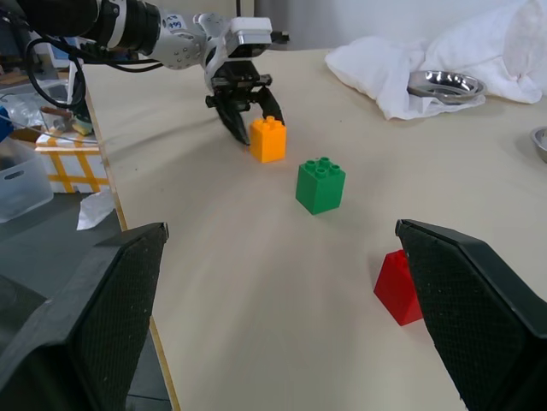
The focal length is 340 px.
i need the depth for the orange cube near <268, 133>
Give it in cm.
It's roughly 37.8 centimeters from the lens.
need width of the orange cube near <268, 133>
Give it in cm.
The orange cube near <268, 133>: about 4.1 centimeters.
